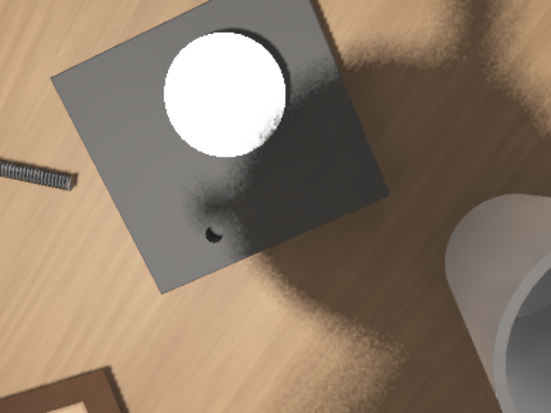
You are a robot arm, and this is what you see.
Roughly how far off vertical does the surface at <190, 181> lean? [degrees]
90
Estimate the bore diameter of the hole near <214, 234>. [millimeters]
6
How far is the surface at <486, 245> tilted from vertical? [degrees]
7
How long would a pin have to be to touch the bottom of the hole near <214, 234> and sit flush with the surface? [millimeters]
8
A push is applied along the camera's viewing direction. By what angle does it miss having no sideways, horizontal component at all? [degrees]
11
